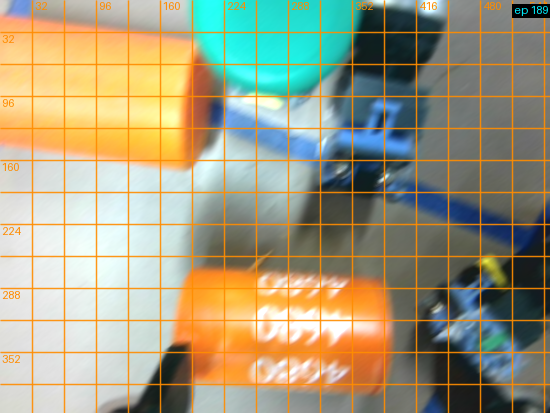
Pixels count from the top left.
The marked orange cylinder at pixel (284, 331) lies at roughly 0.141 metres from the camera.
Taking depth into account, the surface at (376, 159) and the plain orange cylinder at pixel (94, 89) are 0.094 metres apart.
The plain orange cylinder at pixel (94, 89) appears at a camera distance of 0.125 metres.
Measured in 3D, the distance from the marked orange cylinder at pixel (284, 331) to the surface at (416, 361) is 0.091 metres.
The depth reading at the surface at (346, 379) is 0.143 metres.
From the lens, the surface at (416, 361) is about 0.195 metres away.
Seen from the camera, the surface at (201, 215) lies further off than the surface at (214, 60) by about 0.089 metres.
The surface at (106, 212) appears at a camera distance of 0.181 metres.
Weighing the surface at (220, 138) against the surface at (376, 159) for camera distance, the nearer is the surface at (376, 159).
